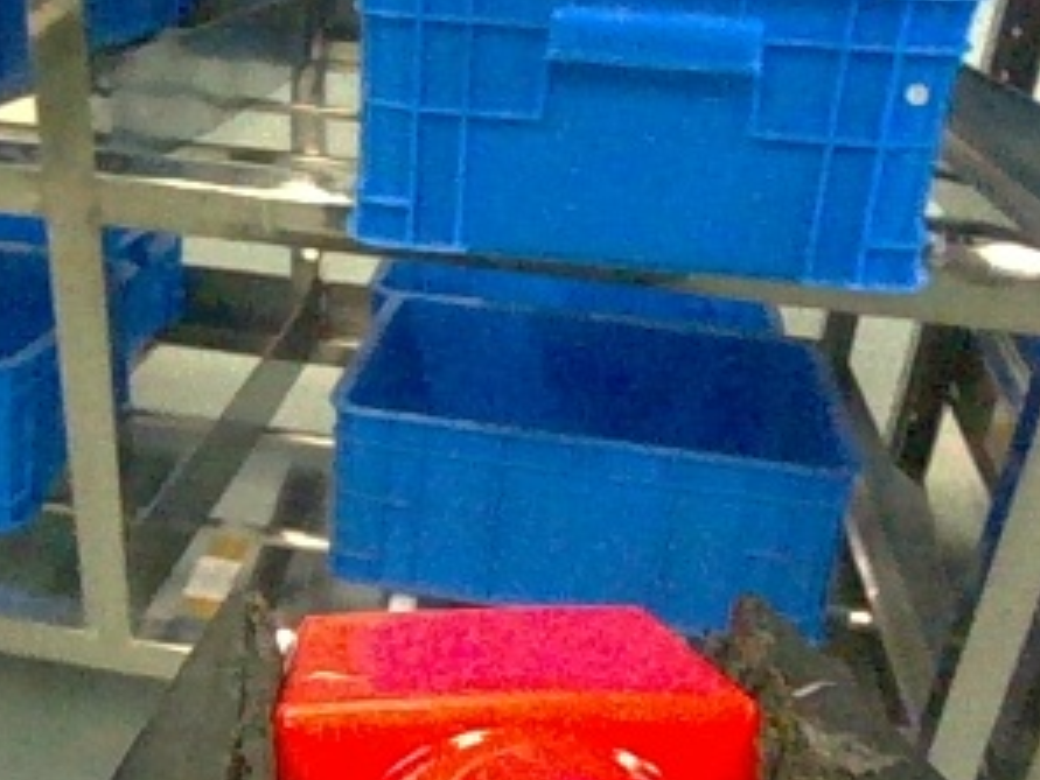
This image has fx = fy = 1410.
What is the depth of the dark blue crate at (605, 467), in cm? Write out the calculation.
True size ≈ 40.0 cm
Opposite edges: (339, 434), (847, 498)
Size in the image = sqrt((847 - 339)^2 + (498 - 434)^2) = 512 px
Distance from the camera = focal length * true size / size in the image = 1410 * 40.0 / 512 = 110.2 cm
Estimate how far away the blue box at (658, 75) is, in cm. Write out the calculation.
True size ≈ 30.1 cm
Opposite edges: (367, 49), (946, 101)
Size in the image = sqrt((946 - 367)^2 + (101 - 49)^2) = 581 px
Distance from the camera = focal length * true size / size in the image = 1410 * 30.1 / 581 = 73.0 cm
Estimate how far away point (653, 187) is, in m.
0.754
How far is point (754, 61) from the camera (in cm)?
70.3
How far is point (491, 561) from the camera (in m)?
1.172
